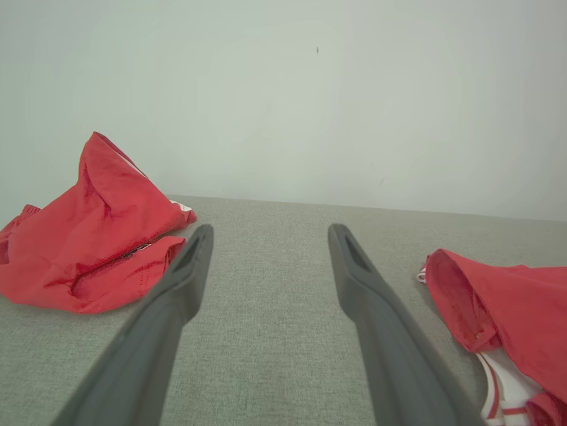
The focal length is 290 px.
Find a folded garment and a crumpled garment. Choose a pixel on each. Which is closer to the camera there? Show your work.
Folded garment: pixel (544, 319), depth ≈ 21.9 cm
Crumpled garment: pixel (90, 236), depth ≈ 27.3 cm
Depths: 21.9 < 27.3
Closer to the camera: folded garment
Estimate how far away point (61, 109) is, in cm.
57.1
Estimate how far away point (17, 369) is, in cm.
19.8
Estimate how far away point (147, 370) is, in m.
0.060
